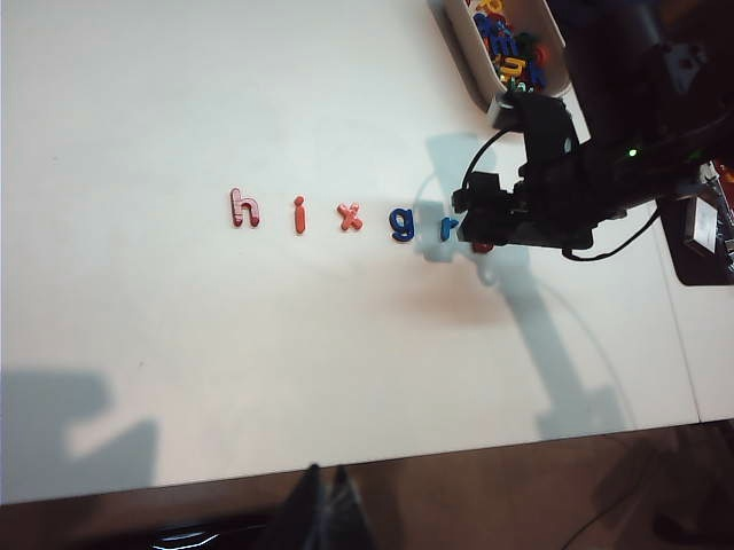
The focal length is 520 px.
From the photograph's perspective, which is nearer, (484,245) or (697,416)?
(484,245)

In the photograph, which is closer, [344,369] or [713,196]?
[344,369]

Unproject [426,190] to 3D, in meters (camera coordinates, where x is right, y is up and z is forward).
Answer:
(0.049, 0.085, 0.517)

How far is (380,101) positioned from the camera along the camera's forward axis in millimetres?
525

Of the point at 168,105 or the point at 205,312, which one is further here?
the point at 168,105

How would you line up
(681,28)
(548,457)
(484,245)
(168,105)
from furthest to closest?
(548,457) → (681,28) → (484,245) → (168,105)

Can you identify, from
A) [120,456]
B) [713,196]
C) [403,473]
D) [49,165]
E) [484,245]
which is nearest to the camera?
[120,456]

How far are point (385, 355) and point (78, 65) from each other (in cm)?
34.0

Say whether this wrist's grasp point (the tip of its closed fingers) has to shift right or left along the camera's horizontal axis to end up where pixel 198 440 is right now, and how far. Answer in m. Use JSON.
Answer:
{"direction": "left", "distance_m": 0.117}

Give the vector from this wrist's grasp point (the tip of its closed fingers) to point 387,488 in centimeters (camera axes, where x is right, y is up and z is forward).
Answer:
(3.2, -43.7, 107.1)

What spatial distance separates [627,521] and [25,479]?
58.57 inches

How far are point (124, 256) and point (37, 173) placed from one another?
84mm

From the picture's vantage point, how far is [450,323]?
0.484 m

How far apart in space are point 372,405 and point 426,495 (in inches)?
34.29

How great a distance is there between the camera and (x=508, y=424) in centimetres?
47.8

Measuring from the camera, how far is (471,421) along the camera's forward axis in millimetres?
463

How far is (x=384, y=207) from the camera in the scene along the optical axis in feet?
1.611

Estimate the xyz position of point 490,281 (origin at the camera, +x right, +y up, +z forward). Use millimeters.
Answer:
(113, -5, 517)

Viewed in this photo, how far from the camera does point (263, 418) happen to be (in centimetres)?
39.4

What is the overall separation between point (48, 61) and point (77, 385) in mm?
252

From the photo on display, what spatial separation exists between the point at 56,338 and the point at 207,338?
0.097 meters

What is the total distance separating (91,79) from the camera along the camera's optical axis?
413 mm

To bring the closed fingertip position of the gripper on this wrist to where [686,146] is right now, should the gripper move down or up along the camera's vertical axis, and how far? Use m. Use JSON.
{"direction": "up", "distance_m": 0.109}

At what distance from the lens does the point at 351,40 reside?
53.2 cm

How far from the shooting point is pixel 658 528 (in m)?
1.428

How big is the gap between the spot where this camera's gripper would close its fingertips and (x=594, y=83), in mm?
315

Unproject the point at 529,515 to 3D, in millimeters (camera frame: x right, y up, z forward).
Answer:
(375, -588, 1287)
